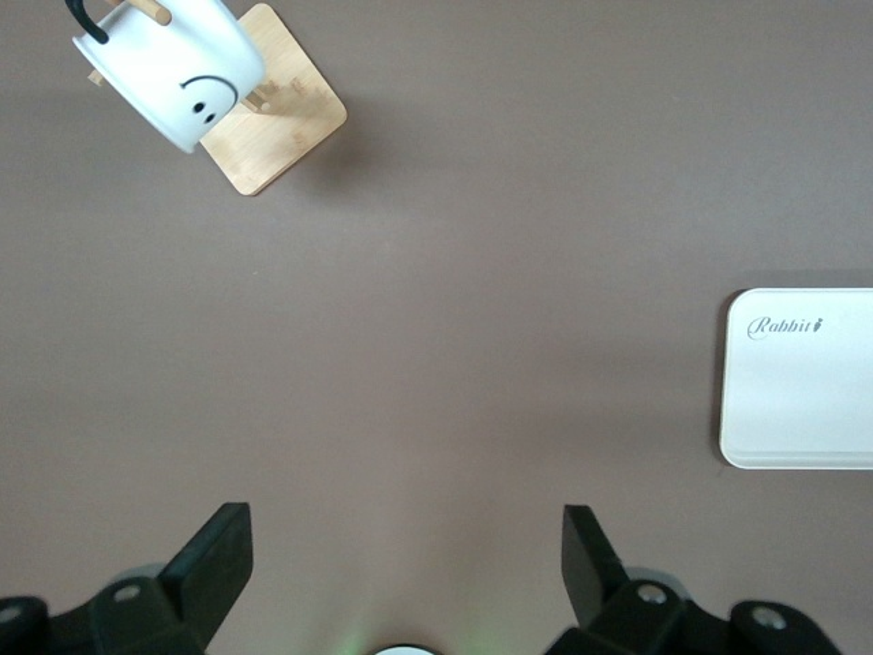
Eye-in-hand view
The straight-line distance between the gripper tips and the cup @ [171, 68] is 13.0in.
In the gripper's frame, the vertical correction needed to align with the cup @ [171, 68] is 8.5in up.
